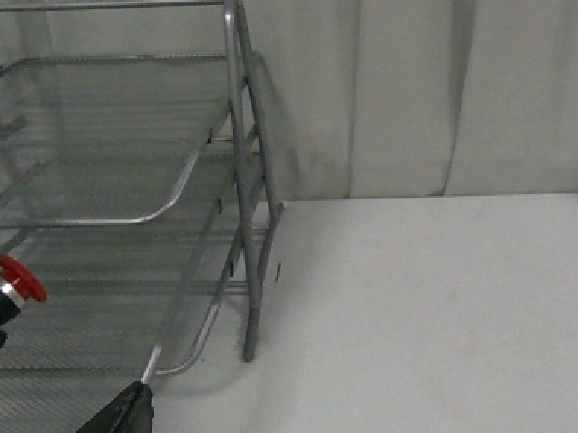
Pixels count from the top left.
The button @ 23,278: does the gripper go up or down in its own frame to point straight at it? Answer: down
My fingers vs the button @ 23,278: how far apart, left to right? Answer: 0.192 m left
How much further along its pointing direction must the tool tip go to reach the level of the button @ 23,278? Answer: about 0.231 m
